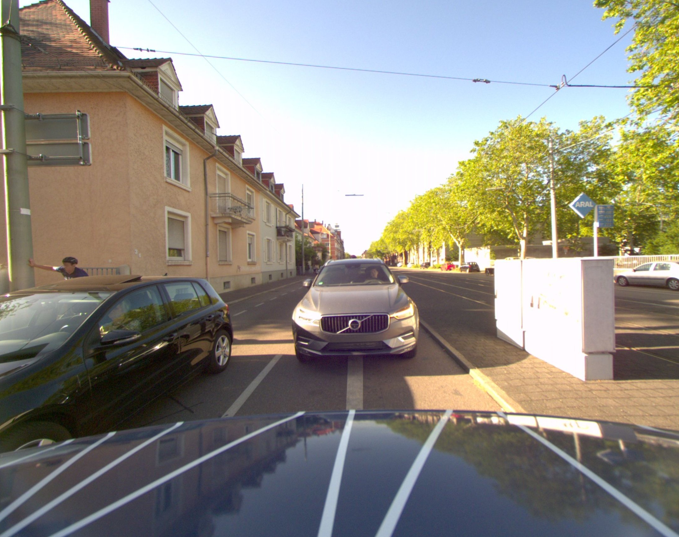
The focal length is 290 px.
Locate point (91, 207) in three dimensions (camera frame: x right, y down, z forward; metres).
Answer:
(-7.92, -1.95, 9.58)

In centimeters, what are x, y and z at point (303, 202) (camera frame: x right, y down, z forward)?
(-472, -892, 3889)

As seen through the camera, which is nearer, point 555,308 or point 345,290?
point 555,308

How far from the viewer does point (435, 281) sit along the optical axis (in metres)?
21.0

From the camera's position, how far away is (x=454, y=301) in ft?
35.2

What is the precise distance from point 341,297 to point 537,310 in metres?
2.89

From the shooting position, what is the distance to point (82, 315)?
8.90 feet

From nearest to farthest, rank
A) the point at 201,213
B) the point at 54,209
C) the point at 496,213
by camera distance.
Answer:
the point at 54,209 < the point at 201,213 < the point at 496,213

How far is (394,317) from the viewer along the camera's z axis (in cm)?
393

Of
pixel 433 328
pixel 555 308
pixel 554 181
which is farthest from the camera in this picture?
pixel 554 181

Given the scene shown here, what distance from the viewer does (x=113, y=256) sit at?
959 cm

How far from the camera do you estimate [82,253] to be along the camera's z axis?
9642mm

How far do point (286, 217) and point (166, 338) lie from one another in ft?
91.8

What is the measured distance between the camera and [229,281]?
660 inches

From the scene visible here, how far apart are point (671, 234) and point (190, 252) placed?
3283cm

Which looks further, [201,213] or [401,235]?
[401,235]

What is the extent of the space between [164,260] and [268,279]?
12.9 metres

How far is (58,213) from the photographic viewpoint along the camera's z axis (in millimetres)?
9651

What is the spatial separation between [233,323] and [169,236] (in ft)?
18.2

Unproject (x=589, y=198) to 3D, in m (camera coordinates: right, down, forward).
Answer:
(20.51, -5.75, 22.52)

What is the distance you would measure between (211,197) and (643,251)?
1348 inches

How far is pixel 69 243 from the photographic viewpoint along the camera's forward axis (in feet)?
31.7
